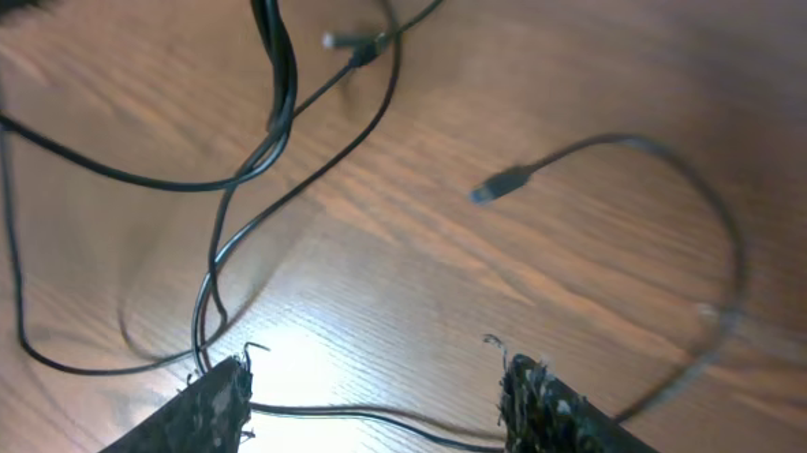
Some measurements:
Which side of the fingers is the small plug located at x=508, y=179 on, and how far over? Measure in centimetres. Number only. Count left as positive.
-10.3

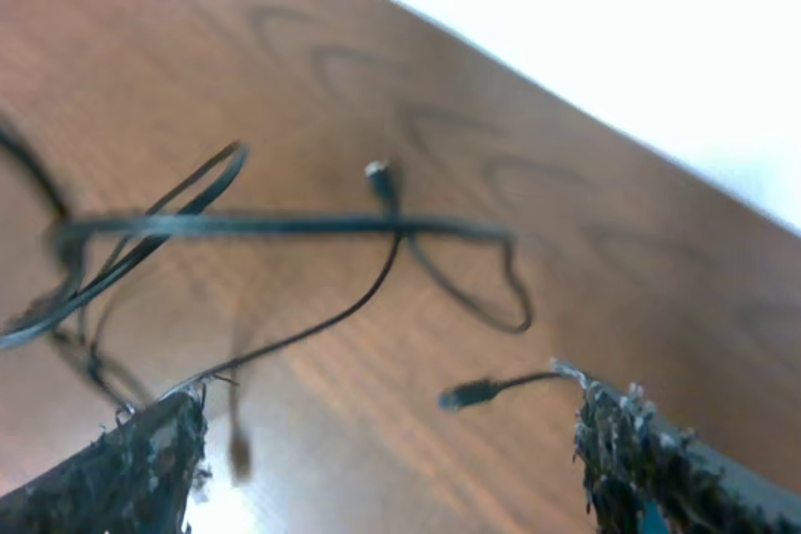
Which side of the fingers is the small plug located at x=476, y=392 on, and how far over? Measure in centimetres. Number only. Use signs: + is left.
-7.4

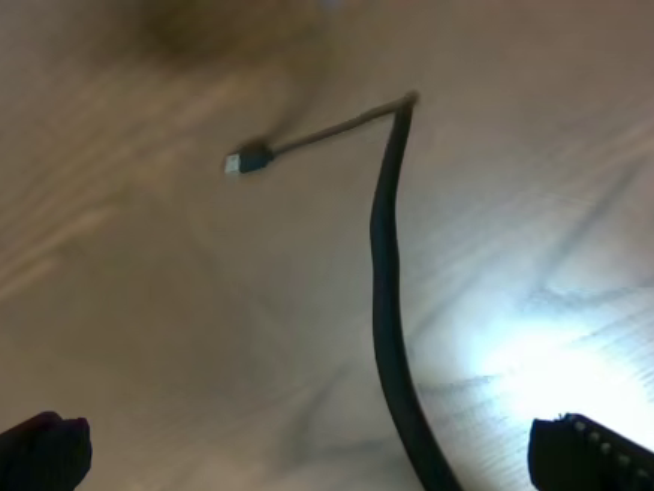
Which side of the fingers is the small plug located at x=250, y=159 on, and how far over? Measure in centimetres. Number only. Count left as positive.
4.0

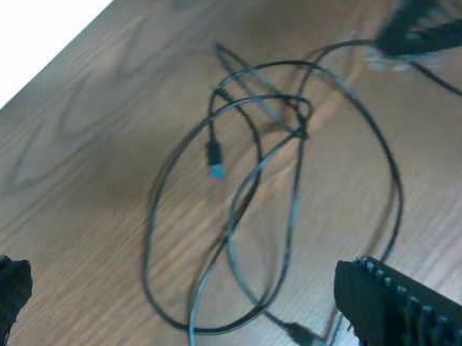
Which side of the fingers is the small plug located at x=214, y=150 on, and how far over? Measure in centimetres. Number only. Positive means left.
-3.4

